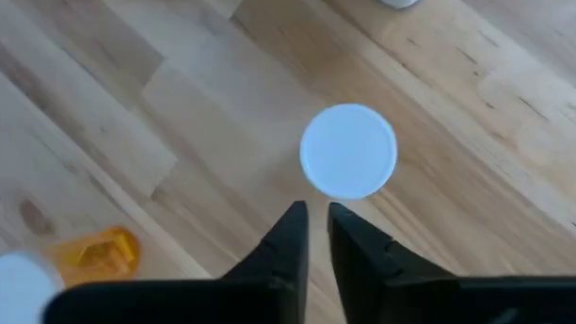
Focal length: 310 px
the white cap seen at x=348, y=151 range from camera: 112 mm
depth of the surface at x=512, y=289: 35 mm
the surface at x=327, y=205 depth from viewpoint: 187 mm
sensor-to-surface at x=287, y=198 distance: 192 mm
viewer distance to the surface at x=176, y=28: 201 mm
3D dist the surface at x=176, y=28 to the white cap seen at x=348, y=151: 154 mm
